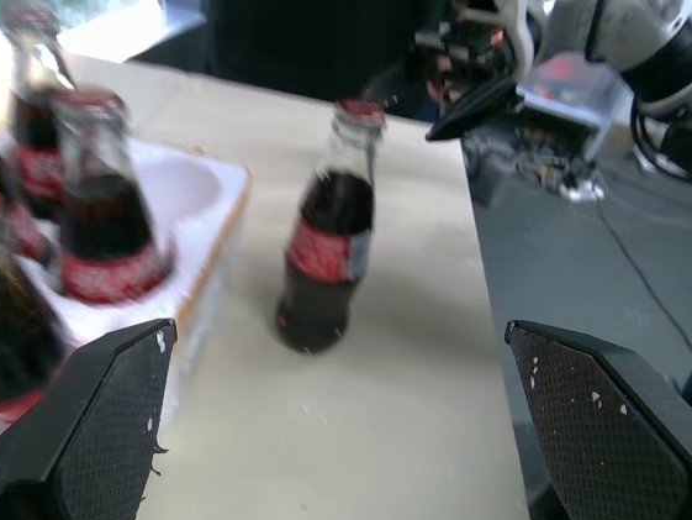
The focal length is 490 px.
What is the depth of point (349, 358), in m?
0.350
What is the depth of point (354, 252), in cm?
29.8
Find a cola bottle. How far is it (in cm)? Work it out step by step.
Position in the image: (331, 235)
Edges: (298, 221), (371, 232)
Span in pixels = sqrt((371 - 298)^2 + (232 - 221)^2) = 74 px
True span: about 4.5 cm
Distance from the camera = focal length * true span / span in pixels = 490 * 4.5 / 74 = 29.8 cm
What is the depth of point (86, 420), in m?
0.063
